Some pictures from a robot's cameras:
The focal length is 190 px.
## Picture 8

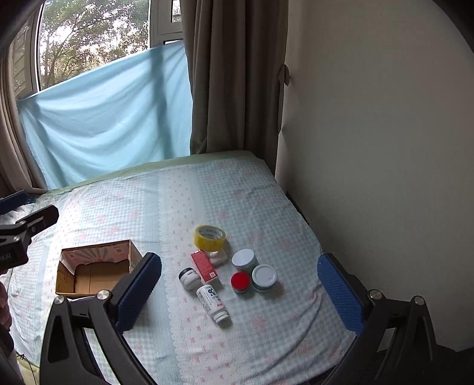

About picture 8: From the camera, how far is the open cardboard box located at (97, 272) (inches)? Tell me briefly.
Estimated at 17.9in.

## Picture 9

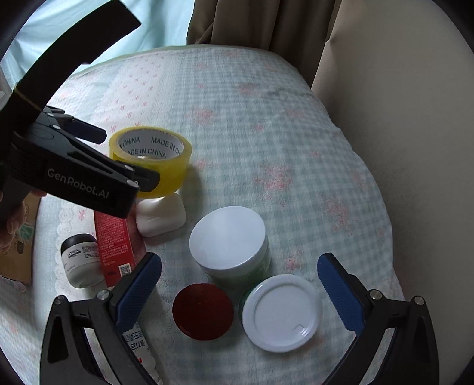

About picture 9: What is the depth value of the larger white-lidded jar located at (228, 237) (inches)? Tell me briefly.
5.7in or so.

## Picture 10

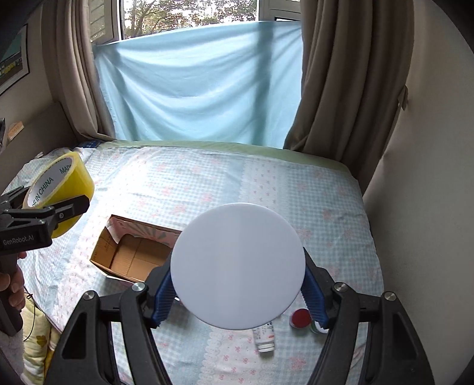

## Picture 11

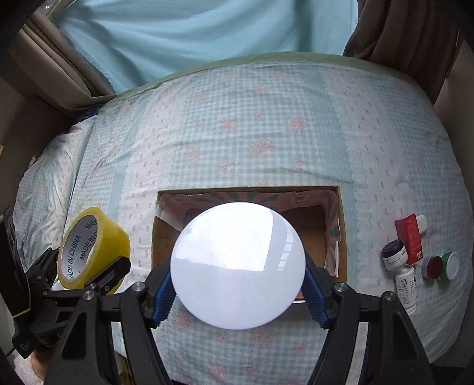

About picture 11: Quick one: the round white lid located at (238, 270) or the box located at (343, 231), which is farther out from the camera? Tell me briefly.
the box

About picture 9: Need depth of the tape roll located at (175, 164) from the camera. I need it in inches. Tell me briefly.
Depth: 6.8in.

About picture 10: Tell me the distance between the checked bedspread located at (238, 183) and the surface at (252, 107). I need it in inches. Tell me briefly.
It's about 19.9in.

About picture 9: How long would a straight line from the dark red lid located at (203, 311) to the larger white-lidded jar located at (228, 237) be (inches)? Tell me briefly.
Best guess: 2.7in.

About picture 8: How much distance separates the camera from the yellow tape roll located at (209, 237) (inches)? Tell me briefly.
It's about 22.0in away.

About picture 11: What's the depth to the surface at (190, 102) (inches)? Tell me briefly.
About 20.3in.

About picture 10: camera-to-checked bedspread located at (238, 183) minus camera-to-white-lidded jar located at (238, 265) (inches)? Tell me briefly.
I'd say 24.6in.

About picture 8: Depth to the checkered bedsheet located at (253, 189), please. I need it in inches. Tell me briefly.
It's roughly 30.5in from the lens.

